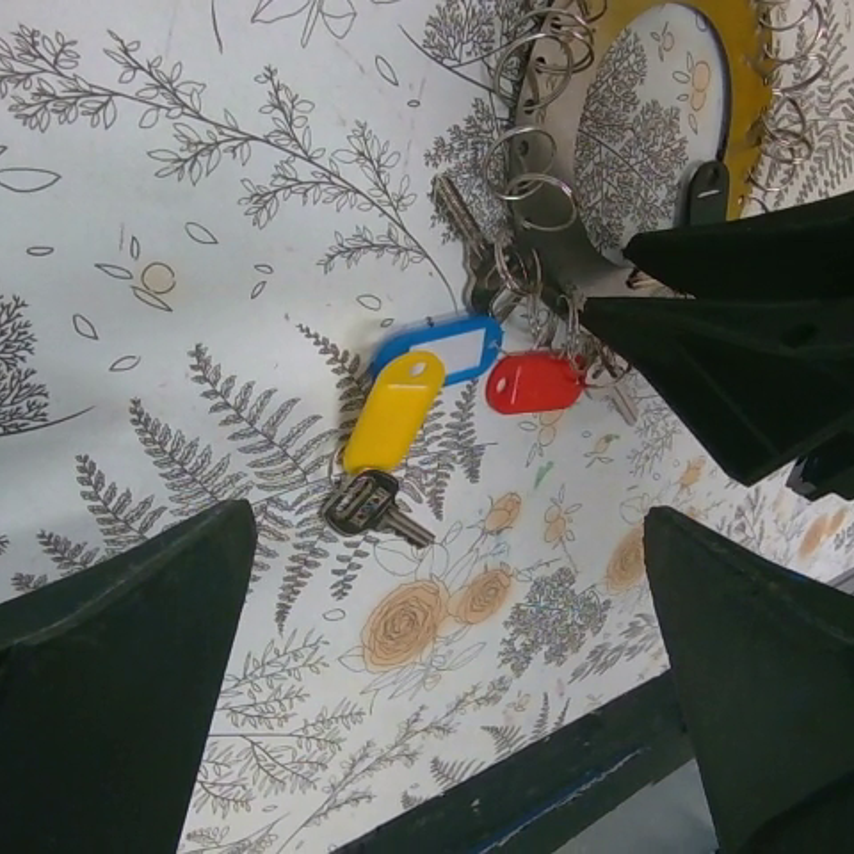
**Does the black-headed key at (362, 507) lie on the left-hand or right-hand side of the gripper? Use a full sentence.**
To center on the black-headed key at (362, 507), the arm must translate left.

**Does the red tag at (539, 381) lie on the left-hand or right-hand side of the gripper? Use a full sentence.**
To center on the red tag at (539, 381), the arm must translate right.

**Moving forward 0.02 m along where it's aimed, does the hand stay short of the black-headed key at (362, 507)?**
yes

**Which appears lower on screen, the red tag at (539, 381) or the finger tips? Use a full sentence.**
The finger tips are lower in the picture.

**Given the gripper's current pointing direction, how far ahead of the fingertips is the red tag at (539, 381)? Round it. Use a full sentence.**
Ignoring sideways offset, the red tag at (539, 381) is ahead of the fingertips along the tool axis by 10 cm.

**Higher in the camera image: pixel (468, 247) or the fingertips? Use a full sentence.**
In the camera image, pixel (468, 247) appears higher than the fingertips.

